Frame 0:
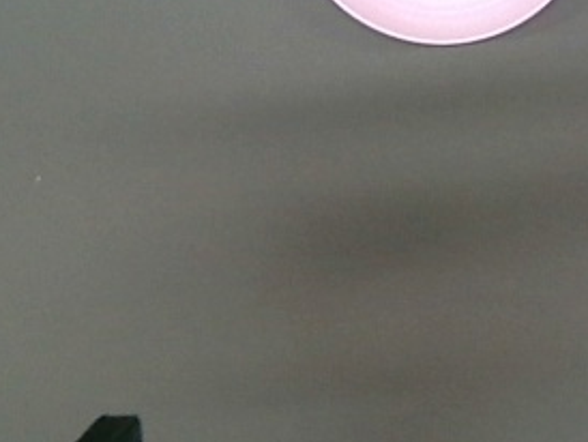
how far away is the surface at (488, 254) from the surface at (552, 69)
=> It's about 14 cm.
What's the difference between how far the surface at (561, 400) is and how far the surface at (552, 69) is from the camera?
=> It's 8 cm farther away.
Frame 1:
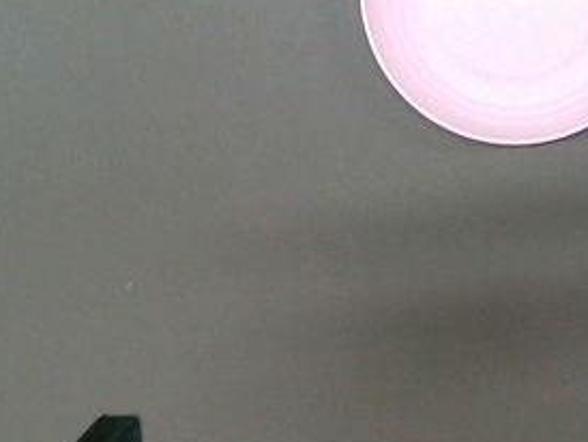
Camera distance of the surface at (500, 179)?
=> The surface at (500, 179) sits about 55 cm away.
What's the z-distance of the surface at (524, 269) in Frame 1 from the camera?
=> It's 55 cm away.
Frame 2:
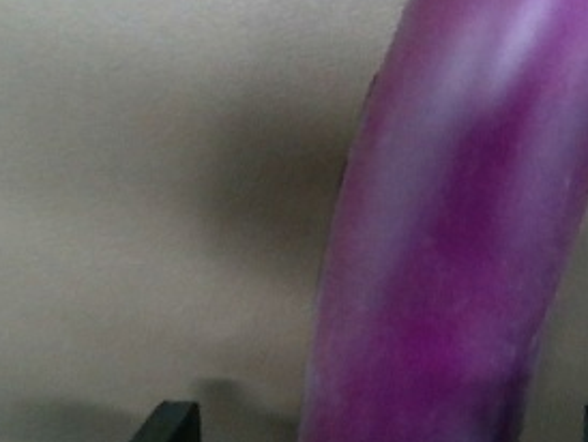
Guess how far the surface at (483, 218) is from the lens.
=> That's 12 cm.
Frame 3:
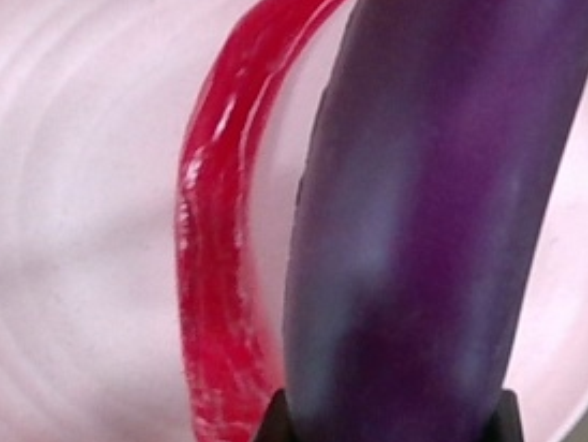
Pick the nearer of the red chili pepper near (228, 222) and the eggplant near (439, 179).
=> Pretty sure it's the eggplant.
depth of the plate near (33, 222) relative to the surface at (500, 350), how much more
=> By about 10 cm.
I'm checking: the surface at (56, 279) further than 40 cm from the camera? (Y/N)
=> N
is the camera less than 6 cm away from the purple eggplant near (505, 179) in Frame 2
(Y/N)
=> N
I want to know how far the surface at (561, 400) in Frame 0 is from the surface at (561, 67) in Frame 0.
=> They're about 25 cm apart.
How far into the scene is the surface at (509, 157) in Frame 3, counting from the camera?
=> Close to 12 cm.
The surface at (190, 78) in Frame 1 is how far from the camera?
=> About 59 cm from the camera.
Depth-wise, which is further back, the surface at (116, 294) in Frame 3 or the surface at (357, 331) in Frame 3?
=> My answer is the surface at (116, 294) in Frame 3.
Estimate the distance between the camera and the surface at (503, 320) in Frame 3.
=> The depth is 13 cm.
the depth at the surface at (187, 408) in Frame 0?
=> 67 cm.
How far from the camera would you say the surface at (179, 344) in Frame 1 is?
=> I'd say 63 cm.
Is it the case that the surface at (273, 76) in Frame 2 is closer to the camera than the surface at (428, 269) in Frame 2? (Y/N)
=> N
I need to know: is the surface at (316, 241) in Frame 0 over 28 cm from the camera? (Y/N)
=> Y
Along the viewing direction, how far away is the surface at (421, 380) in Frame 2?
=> Its depth is about 13 cm.
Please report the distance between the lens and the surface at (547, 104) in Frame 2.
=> Depth: 12 cm.
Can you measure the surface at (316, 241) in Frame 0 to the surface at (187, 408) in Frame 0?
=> Roughly 17 cm.
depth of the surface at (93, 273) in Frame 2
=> 17 cm.
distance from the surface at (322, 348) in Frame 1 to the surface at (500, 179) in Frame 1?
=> That's roughly 18 cm.
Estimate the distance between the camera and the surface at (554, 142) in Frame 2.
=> Depth: 12 cm.
